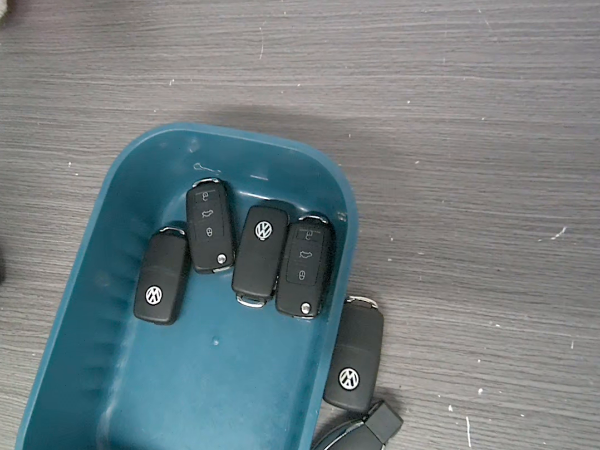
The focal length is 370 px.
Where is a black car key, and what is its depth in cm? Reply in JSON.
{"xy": [206, 198], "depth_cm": 27.2}
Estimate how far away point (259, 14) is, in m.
0.331
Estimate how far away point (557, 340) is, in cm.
23.8
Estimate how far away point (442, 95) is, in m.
0.284
